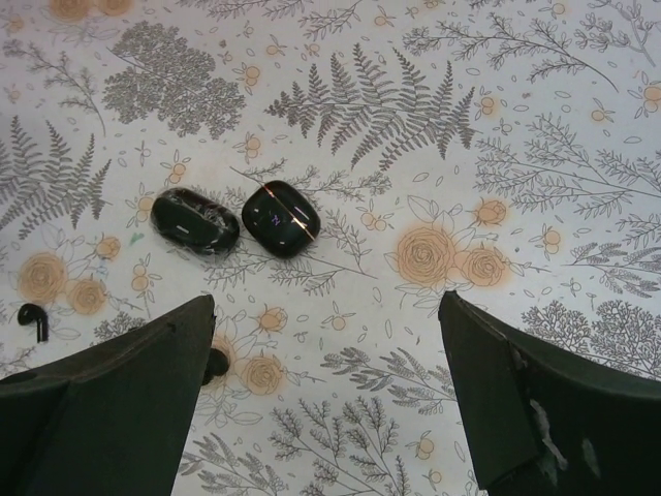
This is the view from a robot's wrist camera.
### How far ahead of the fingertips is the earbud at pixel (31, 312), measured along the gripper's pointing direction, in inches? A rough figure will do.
around 3 inches

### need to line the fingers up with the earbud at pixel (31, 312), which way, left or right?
left

